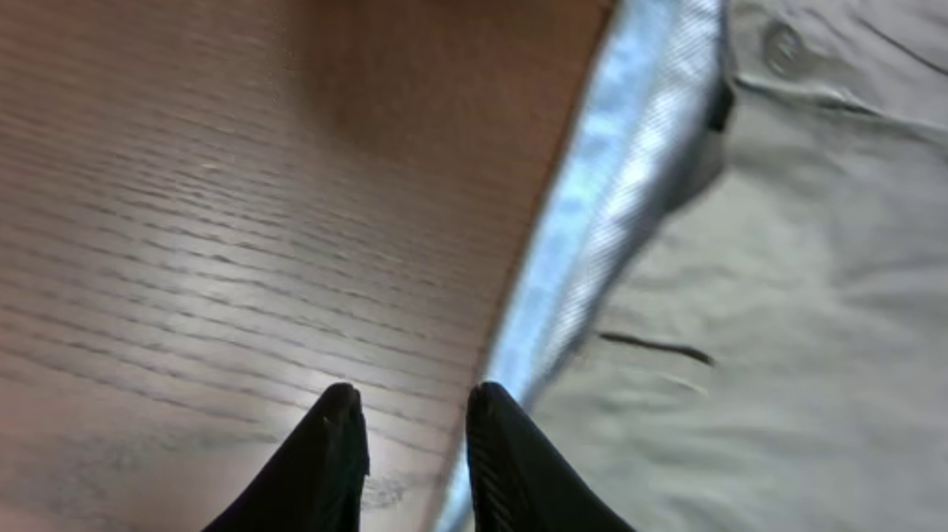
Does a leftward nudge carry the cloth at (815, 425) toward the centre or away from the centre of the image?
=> toward the centre
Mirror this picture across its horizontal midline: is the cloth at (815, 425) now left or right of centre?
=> right
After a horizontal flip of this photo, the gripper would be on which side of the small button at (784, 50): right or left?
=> right
